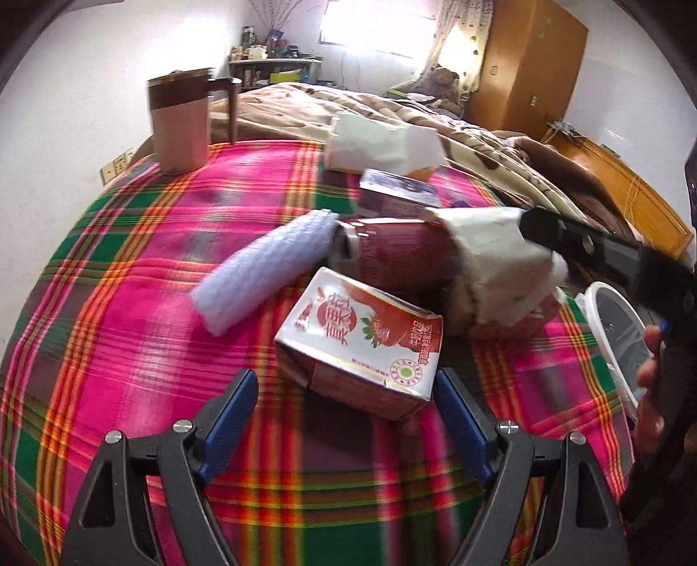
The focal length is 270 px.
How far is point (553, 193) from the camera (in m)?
0.58
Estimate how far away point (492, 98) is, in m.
1.45
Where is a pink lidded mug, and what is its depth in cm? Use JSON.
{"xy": [183, 126], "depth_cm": 21.9}
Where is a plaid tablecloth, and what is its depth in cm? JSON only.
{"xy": [131, 304], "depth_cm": 14.0}
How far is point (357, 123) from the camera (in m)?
0.27
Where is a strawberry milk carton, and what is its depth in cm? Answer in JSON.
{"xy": [362, 348], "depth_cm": 11.5}
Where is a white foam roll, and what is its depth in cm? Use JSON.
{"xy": [266, 269], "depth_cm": 14.5}
